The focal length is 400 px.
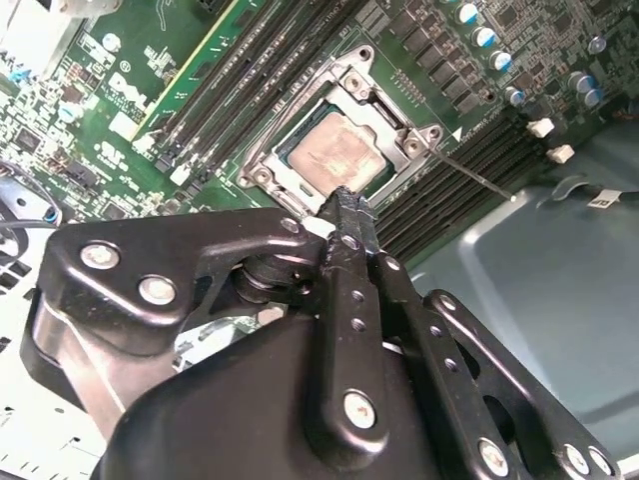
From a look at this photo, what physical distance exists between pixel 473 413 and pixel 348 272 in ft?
0.137

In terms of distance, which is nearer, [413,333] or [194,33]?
[413,333]

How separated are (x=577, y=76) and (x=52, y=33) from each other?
0.252 meters

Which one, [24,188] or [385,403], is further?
[24,188]

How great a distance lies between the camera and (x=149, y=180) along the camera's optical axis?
0.231m

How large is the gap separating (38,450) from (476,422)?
274mm

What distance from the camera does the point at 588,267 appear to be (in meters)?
0.175

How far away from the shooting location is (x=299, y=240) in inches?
4.29

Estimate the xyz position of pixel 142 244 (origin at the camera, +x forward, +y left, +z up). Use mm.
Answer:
(77, 34, -1)

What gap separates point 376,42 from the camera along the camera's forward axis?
0.625 feet

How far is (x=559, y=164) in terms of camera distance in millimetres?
221

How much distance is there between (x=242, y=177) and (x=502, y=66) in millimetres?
146

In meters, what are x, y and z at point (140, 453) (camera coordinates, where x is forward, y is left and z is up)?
(0.049, 0.022, -0.027)

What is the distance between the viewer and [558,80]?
7.82 inches

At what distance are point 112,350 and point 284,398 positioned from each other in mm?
30

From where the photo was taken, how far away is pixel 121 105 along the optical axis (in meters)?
0.208

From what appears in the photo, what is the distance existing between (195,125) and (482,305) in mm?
177

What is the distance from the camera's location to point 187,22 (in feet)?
0.614

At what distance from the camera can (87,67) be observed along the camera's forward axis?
0.198 meters

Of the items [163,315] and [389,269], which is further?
[389,269]

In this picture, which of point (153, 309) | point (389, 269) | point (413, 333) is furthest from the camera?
point (389, 269)

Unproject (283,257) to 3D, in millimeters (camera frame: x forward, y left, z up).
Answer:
(107, 9, -5)

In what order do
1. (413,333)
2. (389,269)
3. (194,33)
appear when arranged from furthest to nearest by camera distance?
(194,33) → (389,269) → (413,333)
